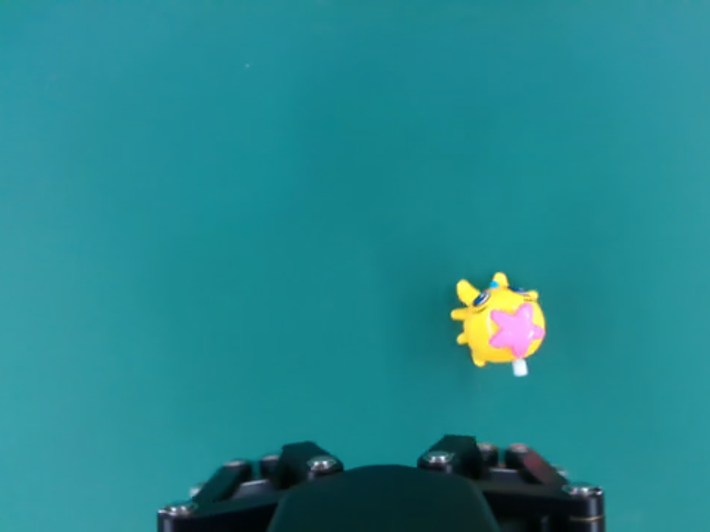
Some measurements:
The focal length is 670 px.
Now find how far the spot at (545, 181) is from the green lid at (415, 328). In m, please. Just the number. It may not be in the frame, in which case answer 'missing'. missing
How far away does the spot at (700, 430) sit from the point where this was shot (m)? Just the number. 0.413
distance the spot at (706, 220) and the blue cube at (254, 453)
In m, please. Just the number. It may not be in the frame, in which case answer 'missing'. missing
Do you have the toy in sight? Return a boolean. True
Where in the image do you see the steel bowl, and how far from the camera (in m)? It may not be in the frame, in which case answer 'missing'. missing
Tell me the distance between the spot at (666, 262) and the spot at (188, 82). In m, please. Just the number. 0.324
